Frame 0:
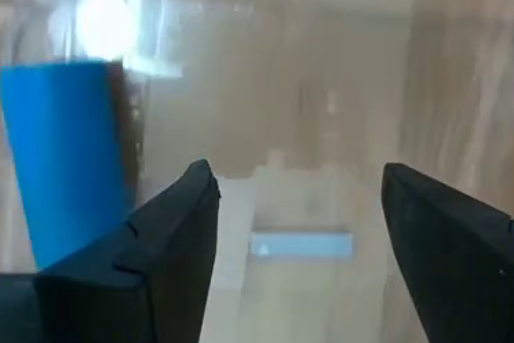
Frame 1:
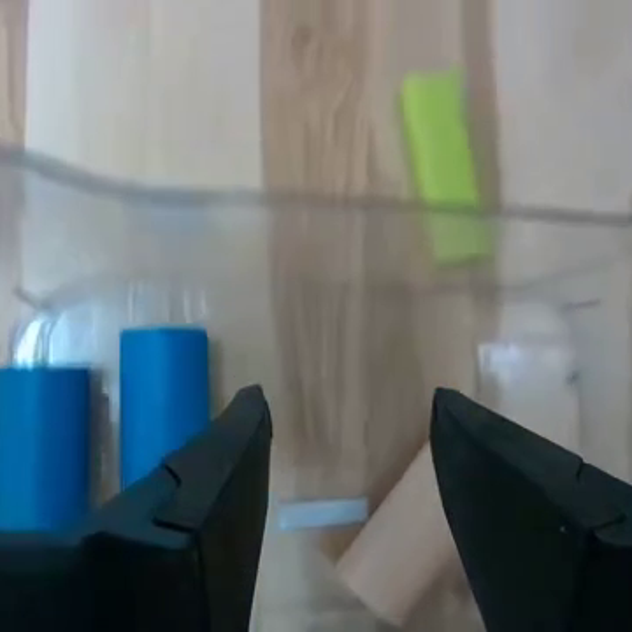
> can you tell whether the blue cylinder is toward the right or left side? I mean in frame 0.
Left.
